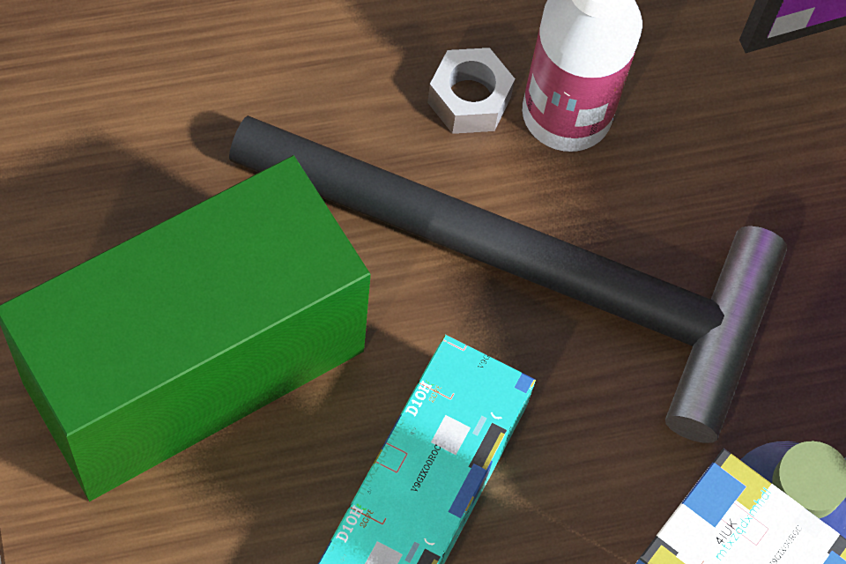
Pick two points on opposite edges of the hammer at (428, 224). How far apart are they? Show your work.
Physical size ~ 27.8 cm
Opposite edges: (229, 151), (751, 343)
Size in pixels = sqrt((751 - 229)**2 + (343 - 151)**2) = 556 px
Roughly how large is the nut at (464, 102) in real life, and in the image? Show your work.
Physical size ~ 4.7 cm
Opposite edges: (450, 130), (490, 51)
Size in pixels = sqrt((490 - 450)**2 + (130 - 51)**2) = 89 px
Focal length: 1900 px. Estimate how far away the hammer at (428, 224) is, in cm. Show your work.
Depth = focal length * physical size / size in pixels = 1900 * 27.8 / 556 = 95.0 cm
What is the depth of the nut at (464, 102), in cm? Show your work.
Depth = focal length * physical size / size in pixels = 1900 * 4.7 / 89 = 100.3 cm
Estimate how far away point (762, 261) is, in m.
0.946
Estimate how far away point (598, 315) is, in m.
0.958
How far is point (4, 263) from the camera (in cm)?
94.9
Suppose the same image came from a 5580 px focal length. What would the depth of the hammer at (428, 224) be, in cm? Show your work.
Depth = focal length * physical size / size in pixels = 5580 * 27.8 / 556 = 279.0 cm
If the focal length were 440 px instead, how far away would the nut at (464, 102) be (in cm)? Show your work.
Depth = focal length * physical size / size in pixels = 440 * 4.7 / 89 = 23.2 cm
